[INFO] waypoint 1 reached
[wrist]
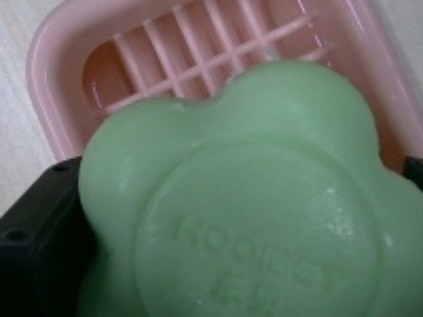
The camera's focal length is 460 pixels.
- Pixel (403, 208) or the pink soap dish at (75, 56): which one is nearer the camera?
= pixel (403, 208)
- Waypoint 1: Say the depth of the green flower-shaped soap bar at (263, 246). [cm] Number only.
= 6.6
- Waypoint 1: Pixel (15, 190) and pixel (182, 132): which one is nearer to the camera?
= pixel (182, 132)
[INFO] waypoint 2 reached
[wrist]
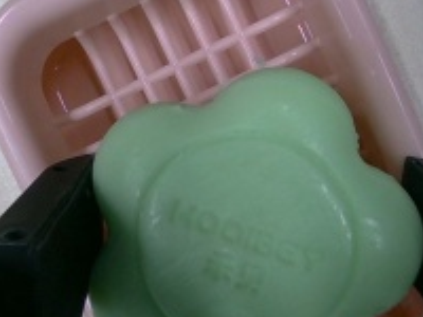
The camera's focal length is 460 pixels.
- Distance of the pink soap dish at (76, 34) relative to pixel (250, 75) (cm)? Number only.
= 5.0
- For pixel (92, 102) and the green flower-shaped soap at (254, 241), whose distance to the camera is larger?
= pixel (92, 102)
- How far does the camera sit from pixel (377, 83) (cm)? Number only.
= 9.8
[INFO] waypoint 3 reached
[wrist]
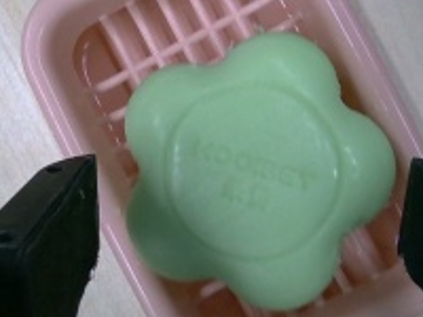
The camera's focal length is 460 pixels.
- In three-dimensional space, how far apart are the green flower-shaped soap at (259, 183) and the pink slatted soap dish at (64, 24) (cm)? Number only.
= 6.8
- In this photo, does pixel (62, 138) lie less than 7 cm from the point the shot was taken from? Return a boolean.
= false
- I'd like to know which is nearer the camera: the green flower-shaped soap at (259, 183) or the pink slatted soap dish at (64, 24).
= green flower-shaped soap
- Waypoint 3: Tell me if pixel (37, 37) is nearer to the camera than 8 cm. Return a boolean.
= false
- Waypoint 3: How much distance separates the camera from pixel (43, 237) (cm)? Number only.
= 6.6
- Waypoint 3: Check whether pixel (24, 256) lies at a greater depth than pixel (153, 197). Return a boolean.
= false
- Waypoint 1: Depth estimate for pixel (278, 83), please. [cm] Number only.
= 7.1
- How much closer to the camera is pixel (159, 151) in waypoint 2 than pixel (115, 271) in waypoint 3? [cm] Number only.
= 8.6
